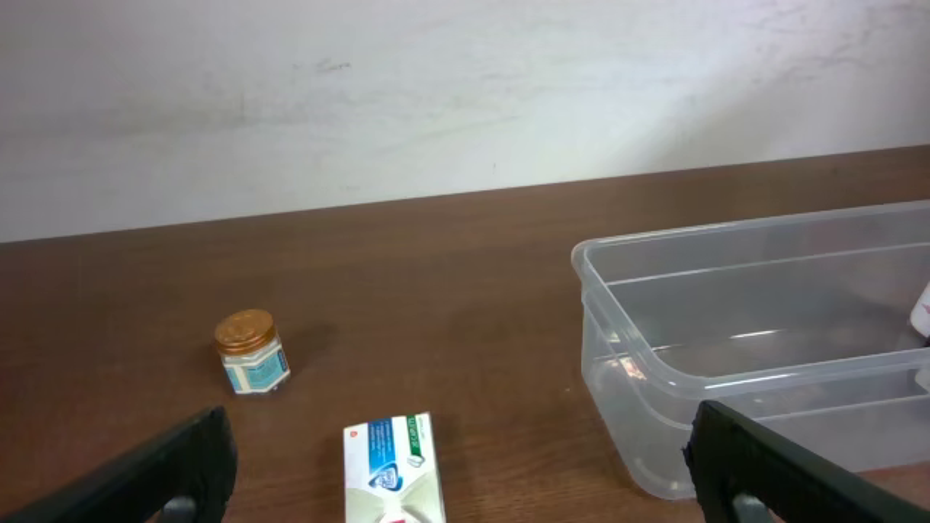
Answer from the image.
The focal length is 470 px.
the gold-lidded jar located at (250, 353) overall length (m): 0.057
depth reading for the white-and-blue box located at (388, 464) (m): 0.249
